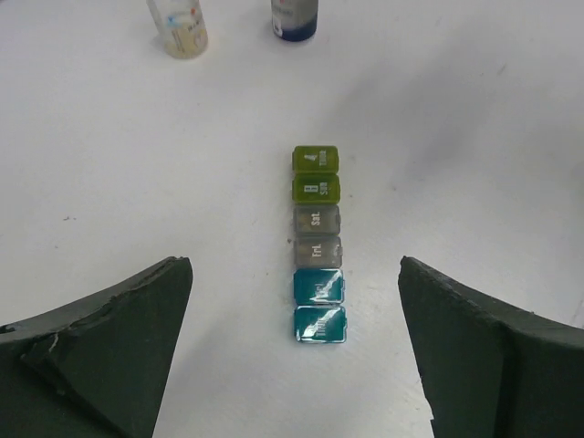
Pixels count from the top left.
Judging by the image, how wide do you think one of the containers is?
2.6cm
What size is one of the containers along its longest edge?
3.8cm
How far does the containers lie from the point of view of this shot?
29.6cm
Report the depth value at the white cap.
37.0cm
